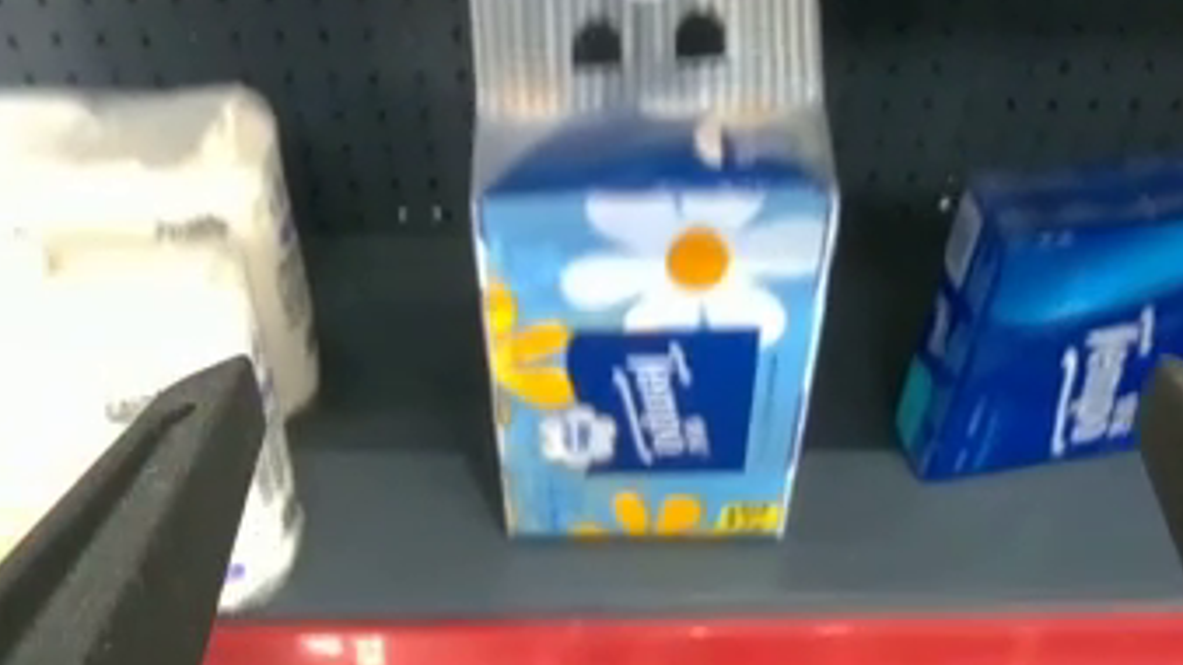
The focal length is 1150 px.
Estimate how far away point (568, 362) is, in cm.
47.4
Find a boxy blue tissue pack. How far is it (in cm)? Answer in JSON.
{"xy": [1111, 260], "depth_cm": 49.1}
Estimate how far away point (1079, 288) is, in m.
0.50
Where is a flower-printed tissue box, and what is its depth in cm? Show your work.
Location: (652, 103)
Endpoints: (477, 246), (830, 236)
Size in the image = sqrt((830 - 477)^2 + (246 - 236)^2) = 353 px
Real size ≈ 13.2 cm
Depth = focal length * real size / size in the image = 1150 * 13.2 / 353 = 43.0 cm
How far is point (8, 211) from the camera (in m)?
0.50
